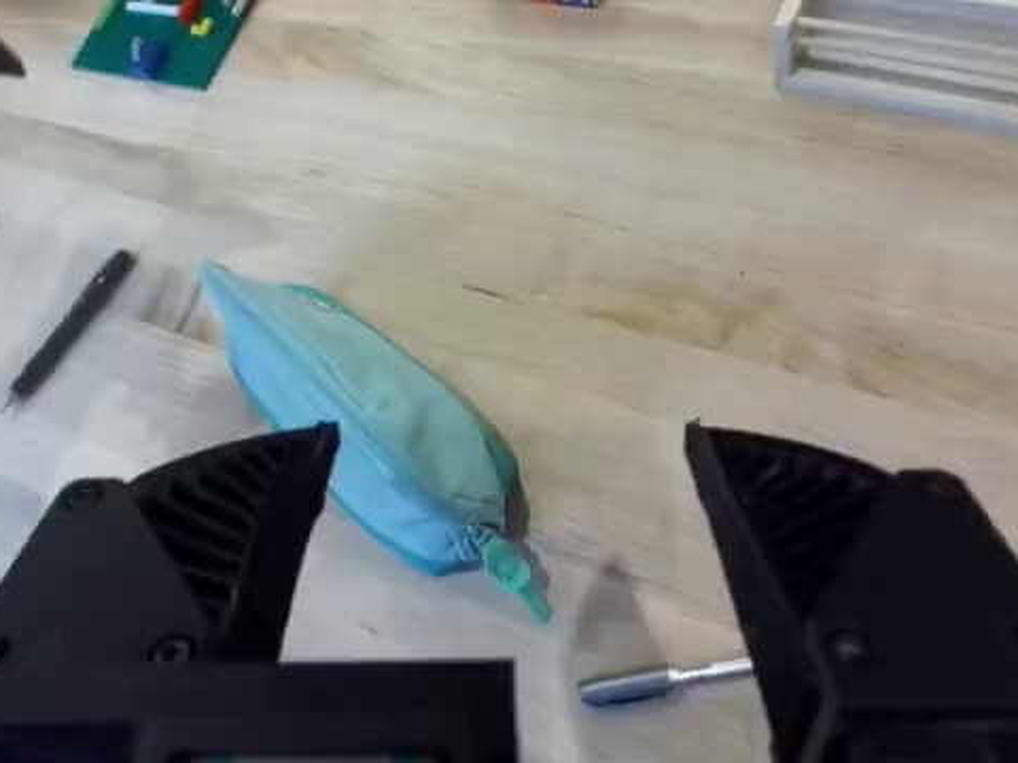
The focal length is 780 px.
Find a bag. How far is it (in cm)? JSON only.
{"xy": [423, 475], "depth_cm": 36.5}
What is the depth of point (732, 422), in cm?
41.4
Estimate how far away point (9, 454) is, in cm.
55.2
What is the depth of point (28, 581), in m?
0.120
